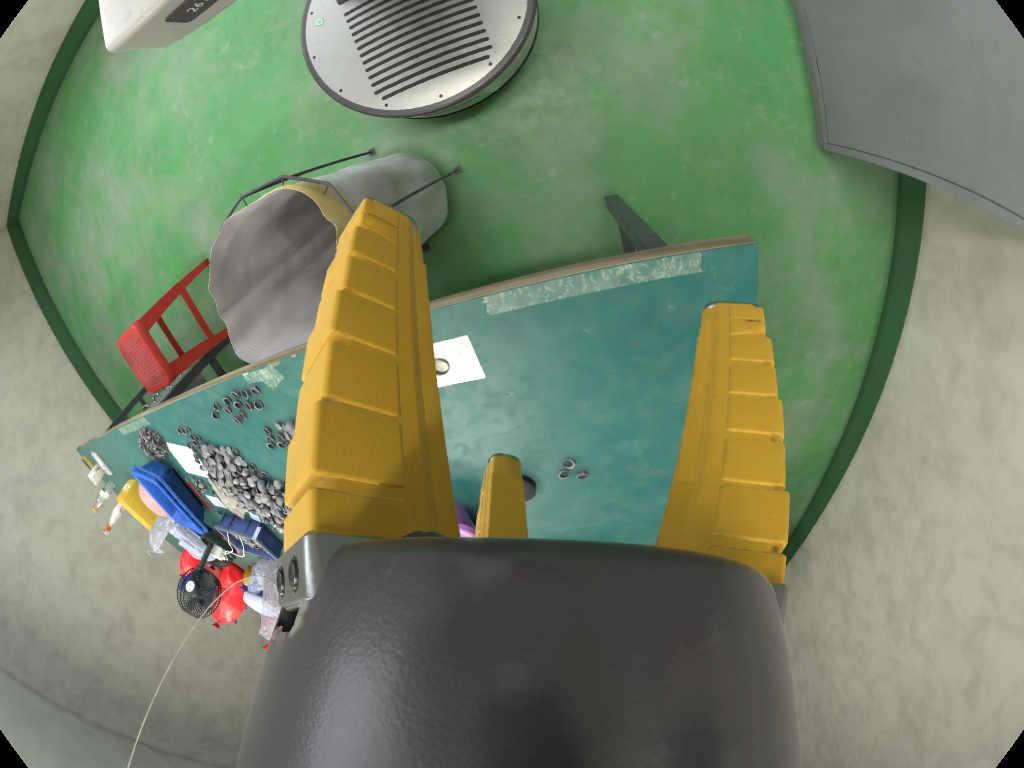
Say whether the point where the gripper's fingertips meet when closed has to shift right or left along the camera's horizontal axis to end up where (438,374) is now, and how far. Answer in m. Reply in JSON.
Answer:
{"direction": "left", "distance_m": 0.106}

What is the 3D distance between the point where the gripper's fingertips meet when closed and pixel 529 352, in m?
0.321

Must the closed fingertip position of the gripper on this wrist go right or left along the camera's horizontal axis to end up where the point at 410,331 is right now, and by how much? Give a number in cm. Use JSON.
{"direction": "left", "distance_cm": 3.2}

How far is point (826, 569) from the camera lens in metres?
1.615

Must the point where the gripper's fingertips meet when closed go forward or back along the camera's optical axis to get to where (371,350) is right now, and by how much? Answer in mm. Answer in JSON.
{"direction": "back", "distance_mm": 72}

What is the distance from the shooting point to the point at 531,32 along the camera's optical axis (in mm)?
568

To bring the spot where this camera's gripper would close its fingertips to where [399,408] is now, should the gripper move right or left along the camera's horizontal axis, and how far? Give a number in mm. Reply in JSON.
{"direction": "left", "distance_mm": 30}

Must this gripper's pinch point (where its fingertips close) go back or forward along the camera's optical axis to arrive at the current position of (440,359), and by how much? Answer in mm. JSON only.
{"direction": "forward", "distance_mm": 331}

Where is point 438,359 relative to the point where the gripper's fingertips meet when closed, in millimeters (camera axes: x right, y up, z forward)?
(-104, 18, 331)

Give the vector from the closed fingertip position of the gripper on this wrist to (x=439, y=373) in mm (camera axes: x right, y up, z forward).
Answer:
(-106, 1, 344)

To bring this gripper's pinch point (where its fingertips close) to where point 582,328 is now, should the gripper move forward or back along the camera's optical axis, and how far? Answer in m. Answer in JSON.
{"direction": "forward", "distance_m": 0.292}

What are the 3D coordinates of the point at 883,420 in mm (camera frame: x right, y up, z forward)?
(1748, -172, 1122)

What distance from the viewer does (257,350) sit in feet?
2.016

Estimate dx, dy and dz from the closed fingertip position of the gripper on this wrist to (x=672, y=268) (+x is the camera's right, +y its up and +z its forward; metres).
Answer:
(0.164, 0.113, 0.233)

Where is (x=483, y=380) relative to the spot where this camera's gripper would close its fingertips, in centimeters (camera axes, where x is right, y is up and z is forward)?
(-4.9, -0.8, 35.3)

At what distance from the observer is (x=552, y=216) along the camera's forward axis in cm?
103.7

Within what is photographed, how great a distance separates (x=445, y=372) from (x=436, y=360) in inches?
0.87

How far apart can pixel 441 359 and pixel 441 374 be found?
2.2 cm

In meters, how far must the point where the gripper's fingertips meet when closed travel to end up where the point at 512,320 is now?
0.300
